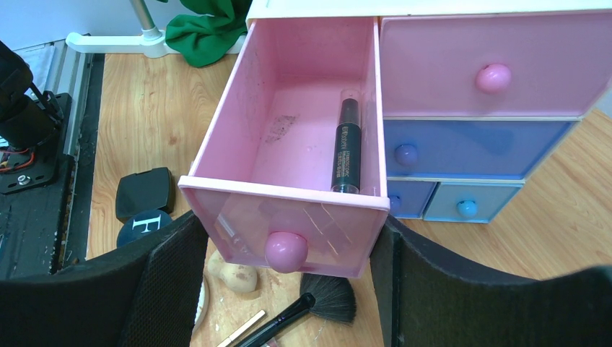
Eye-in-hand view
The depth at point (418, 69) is 20.4 cm.
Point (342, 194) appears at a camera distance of 10.4 cm.
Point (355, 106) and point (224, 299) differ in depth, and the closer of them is point (355, 106).
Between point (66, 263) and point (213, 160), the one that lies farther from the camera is point (66, 263).
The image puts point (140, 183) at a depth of 39.5 cm.
